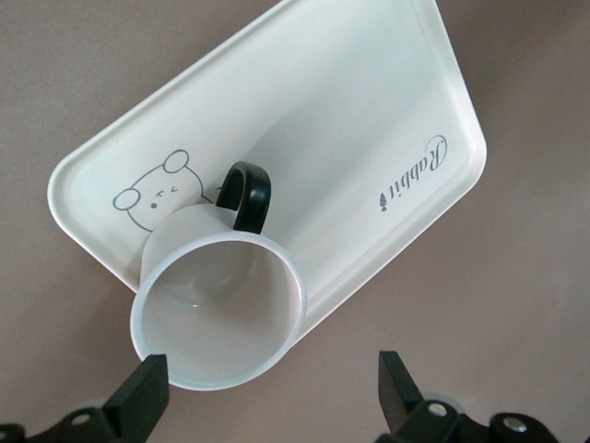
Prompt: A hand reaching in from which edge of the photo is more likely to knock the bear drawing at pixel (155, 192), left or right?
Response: Left

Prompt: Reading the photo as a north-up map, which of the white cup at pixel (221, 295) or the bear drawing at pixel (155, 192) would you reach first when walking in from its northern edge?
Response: The bear drawing

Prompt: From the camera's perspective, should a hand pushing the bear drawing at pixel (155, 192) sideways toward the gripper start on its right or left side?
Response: Left

